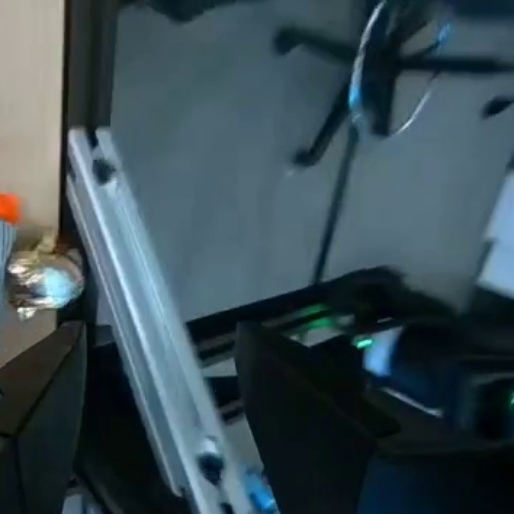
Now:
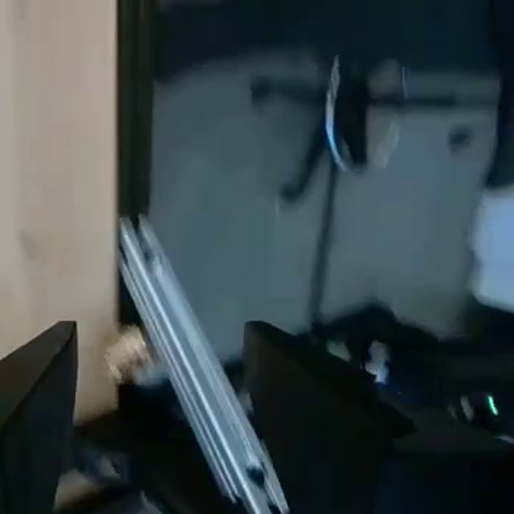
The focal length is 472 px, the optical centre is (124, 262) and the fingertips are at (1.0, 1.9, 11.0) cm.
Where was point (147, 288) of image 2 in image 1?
[94, 213]
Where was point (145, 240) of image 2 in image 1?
[101, 156]
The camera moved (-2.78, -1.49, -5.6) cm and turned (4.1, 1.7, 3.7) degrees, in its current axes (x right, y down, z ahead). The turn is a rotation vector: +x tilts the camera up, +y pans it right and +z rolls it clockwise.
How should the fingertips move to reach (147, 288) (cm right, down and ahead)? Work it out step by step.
In image 1: (94, 213)
Lens distortion: small
Without the rotation = (94, 213) rotated by (-4.1, -1.7, -3.7) degrees = (78, 249)
Parallax in x = 78 - 147 = -69 px
Pixels from centre = 78 - 124 = -46 px
Depth = (focal length · move right - pixels from centre · move ahead) / parallax = (472 · (-2.78) - (-46) · (-5.6)) / (-69) = (-1312.16 - 257.6) / (-69) = -1569.76 / (-69) = 22.8 cm
Right of the camera = (x - centre x) · depth / focal length = (147 - 124) · 22.8 / 472 = 1.1 cm
Down from the camera = (y - centre y) · depth / focal length = (288 - 262) · 22.8 / 472 = 1.3 cm
Offset = (right, down, depth) - fingertips = (1.1, 1.3, 22.8) - (1.0, 1.9, 11.0) = (0.1, -0.6, 11.8) cm
If I closed now, would that point be between the fingertips? no
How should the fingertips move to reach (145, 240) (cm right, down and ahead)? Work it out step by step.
In image 1: (101, 156)
Lens distortion: small
Without the rotation = (101, 156) rotated by (-4.1, -1.7, -3.7) degrees = (82, 193)
Parallax in x = 82 - 145 = -63 px
Pixels from centre = 82 - 124 = -42 px
Depth = (focal length · move right - pixels from centre · move ahead) / parallax = (472 · (-2.78) - (-42) · (-5.6)) / (-63) = (-1312.16 - 235.2) / (-63) = -1547.36 / (-63) = 24.6 cm
Right of the camera = (x - centre x) · depth / focal length = (145 - 124) · 24.6 / 472 = 1.1 cm
Down from the camera = (y - centre y) · depth / focal length = (240 - 262) · 24.6 / 472 = -1.1 cm
Offset = (right, down, depth) - fingertips = (1.1, -1.1, 24.6) - (1.0, 1.9, 11.0) = (0.1, -3.0, 13.6) cm
If I closed now, would that point be between the fingertips? no
